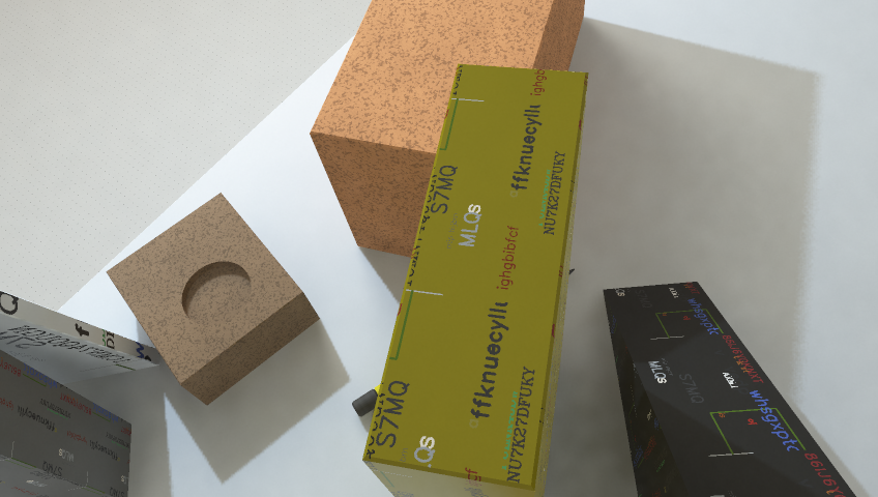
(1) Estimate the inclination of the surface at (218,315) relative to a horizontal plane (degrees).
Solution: 0
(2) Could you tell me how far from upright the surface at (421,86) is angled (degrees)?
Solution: 90
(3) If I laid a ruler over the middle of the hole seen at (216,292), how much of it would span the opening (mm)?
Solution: 38
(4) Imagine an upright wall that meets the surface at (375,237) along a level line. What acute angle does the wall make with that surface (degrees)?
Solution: 0
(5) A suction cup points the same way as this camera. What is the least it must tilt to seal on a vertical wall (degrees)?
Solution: 60
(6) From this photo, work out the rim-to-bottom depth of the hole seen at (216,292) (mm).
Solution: 6
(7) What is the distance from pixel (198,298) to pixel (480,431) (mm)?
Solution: 279
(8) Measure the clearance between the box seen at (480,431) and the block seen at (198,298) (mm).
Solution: 100
